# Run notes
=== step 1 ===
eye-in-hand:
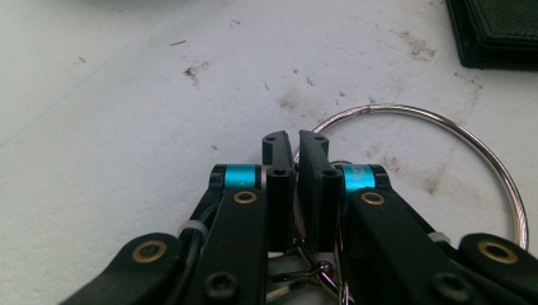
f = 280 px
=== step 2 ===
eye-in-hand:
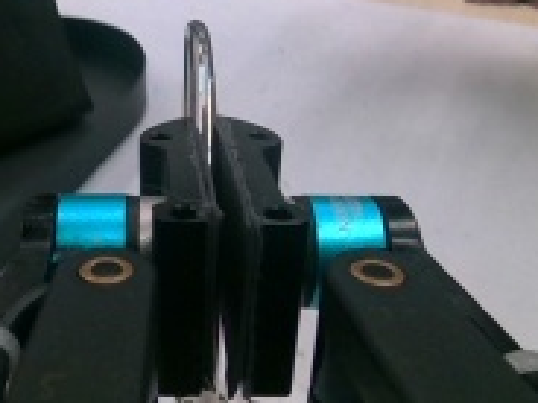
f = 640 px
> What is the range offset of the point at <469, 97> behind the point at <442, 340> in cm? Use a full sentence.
Subtracting the depth of the point at <442, 340> from that of the point at <469, 97> gives 38.4 cm.
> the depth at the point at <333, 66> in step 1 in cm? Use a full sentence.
The depth of the point at <333, 66> in step 1 is 13.6 cm.
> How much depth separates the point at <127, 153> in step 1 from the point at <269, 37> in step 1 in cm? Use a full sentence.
The point at <269, 37> in step 1 is farther from the camera than the point at <127, 153> in step 1 by 2.8 cm.
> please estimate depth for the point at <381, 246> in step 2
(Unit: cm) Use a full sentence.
The camera sees the point at <381, 246> in step 2 at a depth of 9.0 cm.
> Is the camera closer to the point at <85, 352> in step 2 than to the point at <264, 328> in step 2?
yep
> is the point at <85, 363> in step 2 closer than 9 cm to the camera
yep
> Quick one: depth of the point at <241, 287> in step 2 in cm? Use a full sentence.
Along the camera's viewing axis, the point at <241, 287> in step 2 is 8.6 cm out.
